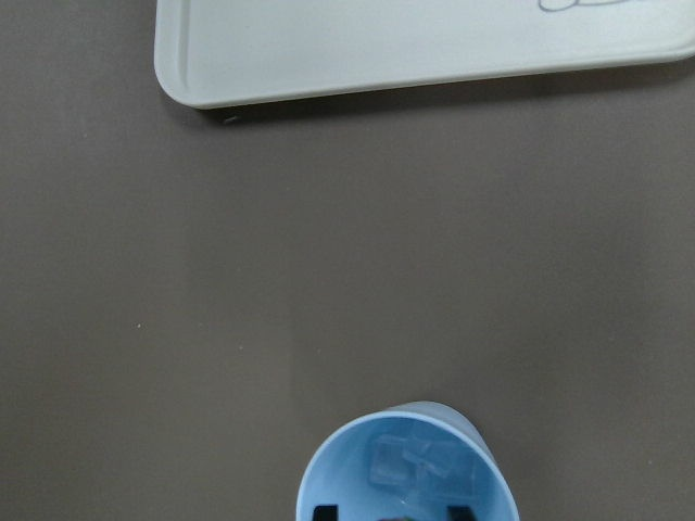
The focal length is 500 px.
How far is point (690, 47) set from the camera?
22.4 cm

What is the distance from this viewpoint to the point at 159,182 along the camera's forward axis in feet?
0.992

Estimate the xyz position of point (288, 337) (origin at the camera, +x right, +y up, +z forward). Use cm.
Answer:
(-3.2, -4.2, 27.1)

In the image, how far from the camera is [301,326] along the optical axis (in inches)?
10.61

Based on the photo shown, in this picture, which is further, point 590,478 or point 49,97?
point 49,97

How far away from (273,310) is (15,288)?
0.181m

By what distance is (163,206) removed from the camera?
300mm

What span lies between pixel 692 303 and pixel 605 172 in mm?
70

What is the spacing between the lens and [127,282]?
0.988ft

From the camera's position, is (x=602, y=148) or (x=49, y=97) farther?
(x=49, y=97)

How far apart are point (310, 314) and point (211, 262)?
0.220ft

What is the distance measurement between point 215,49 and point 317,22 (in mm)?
65

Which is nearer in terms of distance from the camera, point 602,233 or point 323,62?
point 602,233

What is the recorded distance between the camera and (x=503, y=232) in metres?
0.246

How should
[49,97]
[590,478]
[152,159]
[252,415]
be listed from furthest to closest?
[49,97] → [152,159] → [252,415] → [590,478]

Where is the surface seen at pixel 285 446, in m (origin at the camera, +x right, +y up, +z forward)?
(-0.033, -0.100, 0.265)

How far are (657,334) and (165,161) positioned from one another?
277mm

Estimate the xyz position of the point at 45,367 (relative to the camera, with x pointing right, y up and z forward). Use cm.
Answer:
(-18.8, -6.8, 31.1)

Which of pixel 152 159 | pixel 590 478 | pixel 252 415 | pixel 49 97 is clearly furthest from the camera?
pixel 49 97

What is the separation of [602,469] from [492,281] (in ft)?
0.317

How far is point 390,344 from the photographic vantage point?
0.839 feet

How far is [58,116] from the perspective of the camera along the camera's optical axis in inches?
12.93

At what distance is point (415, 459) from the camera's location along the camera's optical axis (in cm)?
23.8
